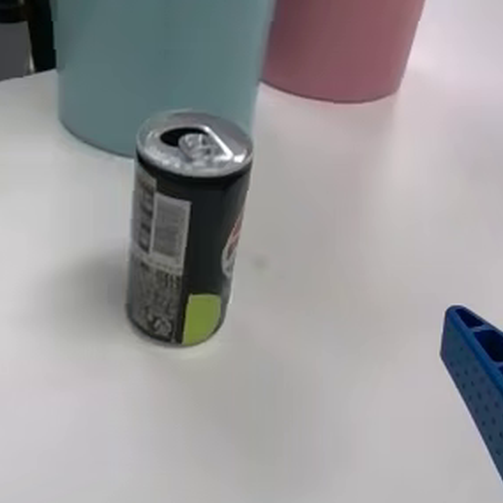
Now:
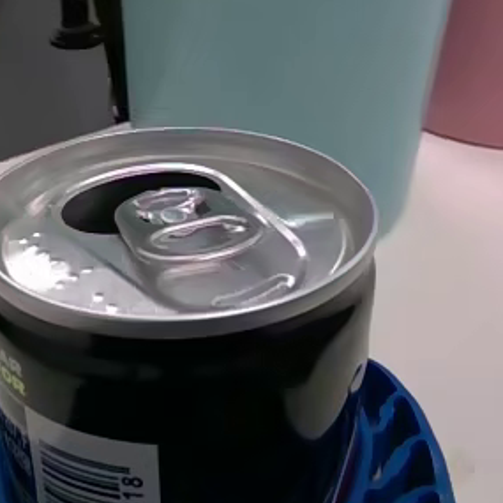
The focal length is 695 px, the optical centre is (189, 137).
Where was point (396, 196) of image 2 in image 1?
[239, 121]
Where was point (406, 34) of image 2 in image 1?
[240, 6]
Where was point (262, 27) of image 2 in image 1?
out of view
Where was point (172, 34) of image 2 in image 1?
out of view
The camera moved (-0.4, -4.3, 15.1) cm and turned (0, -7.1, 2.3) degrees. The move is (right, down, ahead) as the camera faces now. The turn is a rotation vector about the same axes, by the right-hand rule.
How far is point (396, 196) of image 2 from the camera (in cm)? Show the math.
Match in image 1: (239, 121)
Lens distortion: small
With the camera's turn undone = (239, 121) rotated by (0, 7.1, -2.3) degrees = (326, 117)
Parallax in y = 117 - 196 = -79 px
Pixels from centre = 117 - 137 = -20 px
Depth = (focal length * move down - pixels from centre * move ahead) / parallax = (695 * (-4.3) - (-20) * 15.1) / (-79) = (-2988.5 - (-302)) / (-79) = -2686.5 / (-79) = 34.0 cm
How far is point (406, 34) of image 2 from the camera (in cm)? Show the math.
Match in image 1: (240, 6)
Lens distortion: small
With the camera's turn undone = (240, 6) rotated by (0, 7.1, -2.3) degrees = (322, 0)
Parallax in x = 322 - 406 = -84 px
Pixels from centre = 322 - 189 = 133 px
Depth = (focal length * move right - pixels from centre * move ahead) / parallax = (695 * (-0.4) - 133 * 15.1) / (-84) = (-278 - 2008.3) / (-84) = -2286.3 / (-84) = 27.2 cm
